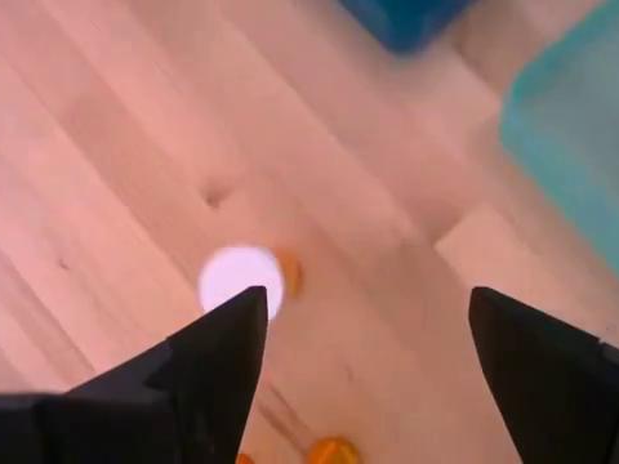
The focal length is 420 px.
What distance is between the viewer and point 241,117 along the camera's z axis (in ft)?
0.924

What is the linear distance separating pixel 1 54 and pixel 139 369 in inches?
14.09

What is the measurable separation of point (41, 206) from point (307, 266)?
0.645 ft

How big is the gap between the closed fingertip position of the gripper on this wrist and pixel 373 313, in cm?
15.4

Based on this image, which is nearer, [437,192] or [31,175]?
[437,192]

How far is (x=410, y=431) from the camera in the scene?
9.77 inches

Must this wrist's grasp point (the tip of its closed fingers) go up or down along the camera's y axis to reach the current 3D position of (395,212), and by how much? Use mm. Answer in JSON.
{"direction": "up", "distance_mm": 31}

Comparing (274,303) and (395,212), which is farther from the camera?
(395,212)

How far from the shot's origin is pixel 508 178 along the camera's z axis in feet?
0.808

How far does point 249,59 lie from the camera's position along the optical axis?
283mm

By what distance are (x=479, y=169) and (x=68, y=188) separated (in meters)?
0.278

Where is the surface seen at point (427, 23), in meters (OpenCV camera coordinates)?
(0.062, -0.109, 0.213)

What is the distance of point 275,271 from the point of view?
0.206 meters

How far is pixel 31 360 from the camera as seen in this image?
0.998 ft

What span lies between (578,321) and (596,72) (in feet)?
0.494

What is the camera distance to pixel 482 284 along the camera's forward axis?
24.5 cm

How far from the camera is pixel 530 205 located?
243mm

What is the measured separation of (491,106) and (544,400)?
0.221 metres

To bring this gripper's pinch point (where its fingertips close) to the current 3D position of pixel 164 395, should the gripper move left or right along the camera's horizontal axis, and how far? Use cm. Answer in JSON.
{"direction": "left", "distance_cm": 3.7}

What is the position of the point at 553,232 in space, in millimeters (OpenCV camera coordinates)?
(146, 0, 239)

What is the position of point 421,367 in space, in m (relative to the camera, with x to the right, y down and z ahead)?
(0.068, 0.083, 0.249)

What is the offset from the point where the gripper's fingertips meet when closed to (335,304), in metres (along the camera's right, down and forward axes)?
(-0.001, 0.027, 0.154)

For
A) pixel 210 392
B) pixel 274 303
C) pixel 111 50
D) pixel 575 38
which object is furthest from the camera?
pixel 111 50

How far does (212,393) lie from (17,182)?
317mm

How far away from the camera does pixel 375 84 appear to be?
266 millimetres

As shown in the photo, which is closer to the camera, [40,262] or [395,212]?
[395,212]

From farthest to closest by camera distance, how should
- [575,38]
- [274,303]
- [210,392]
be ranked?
[575,38], [274,303], [210,392]
